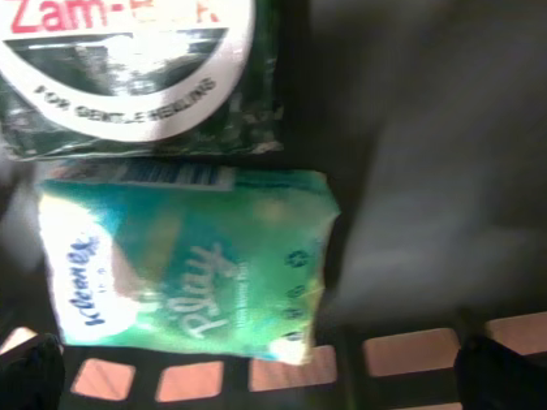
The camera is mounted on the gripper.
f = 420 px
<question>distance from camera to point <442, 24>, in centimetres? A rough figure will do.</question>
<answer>Roughly 10 cm from the viewpoint.</answer>
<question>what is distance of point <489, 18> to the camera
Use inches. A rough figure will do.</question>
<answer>Depth: 4 in.</answer>
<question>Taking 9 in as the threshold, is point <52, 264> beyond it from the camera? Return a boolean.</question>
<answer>false</answer>
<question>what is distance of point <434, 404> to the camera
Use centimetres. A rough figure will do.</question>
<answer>Point <434, 404> sits about 11 cm away.</answer>
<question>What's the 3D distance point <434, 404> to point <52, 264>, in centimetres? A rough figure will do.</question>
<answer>Approximately 11 cm.</answer>
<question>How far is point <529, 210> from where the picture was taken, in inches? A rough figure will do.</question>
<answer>5 in from the camera.</answer>
